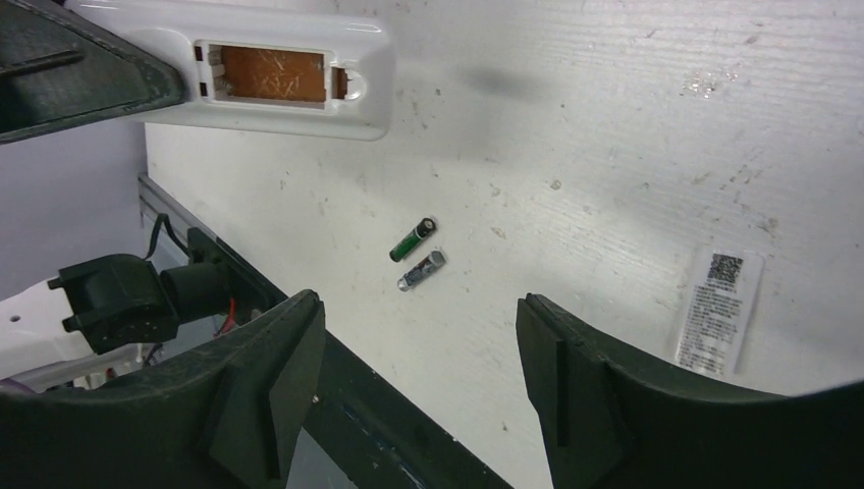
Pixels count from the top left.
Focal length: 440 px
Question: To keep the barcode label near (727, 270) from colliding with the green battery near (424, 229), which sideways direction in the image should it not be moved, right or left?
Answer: left

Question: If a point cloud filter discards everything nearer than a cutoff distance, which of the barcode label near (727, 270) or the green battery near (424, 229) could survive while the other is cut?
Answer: the green battery

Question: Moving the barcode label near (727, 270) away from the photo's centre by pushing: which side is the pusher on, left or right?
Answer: left

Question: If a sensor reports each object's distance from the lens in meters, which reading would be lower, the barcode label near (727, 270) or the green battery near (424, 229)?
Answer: the barcode label

